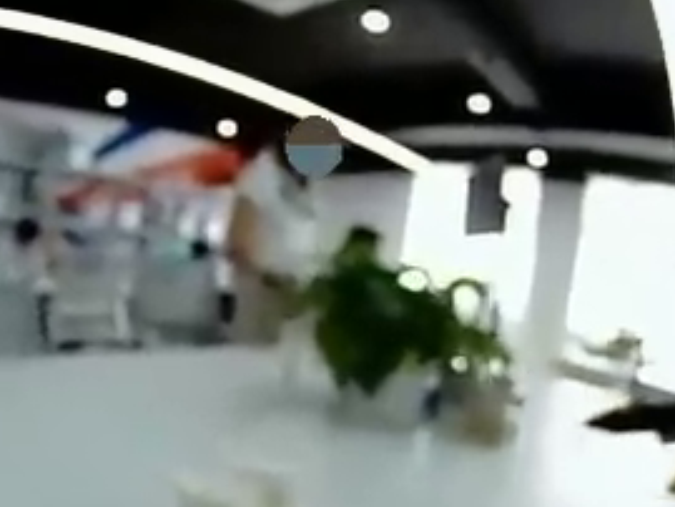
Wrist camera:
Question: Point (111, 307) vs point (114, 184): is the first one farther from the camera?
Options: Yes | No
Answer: No

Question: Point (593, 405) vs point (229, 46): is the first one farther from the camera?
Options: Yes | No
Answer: No

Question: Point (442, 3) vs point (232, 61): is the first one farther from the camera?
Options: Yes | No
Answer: No

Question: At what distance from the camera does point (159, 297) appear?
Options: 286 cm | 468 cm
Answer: 286 cm

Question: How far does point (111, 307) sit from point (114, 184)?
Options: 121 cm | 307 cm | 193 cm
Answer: 307 cm

